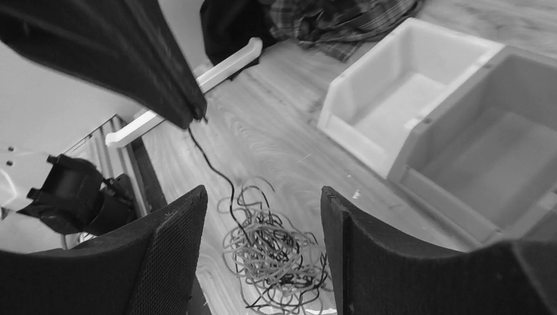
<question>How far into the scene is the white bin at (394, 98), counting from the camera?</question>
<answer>Somewhere near 40.3 centimetres.</answer>
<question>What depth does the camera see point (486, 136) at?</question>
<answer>Depth: 32.6 centimetres.</answer>
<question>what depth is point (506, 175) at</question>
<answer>Estimated at 29.8 centimetres.</answer>
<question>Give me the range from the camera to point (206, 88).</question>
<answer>57.2 centimetres or so.</answer>
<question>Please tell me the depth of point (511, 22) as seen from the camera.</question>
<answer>Close to 40.3 centimetres.</answer>
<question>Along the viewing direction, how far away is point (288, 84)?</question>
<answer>50.5 centimetres, roughly.</answer>
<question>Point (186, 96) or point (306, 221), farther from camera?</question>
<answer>Point (306, 221) is further away.</answer>
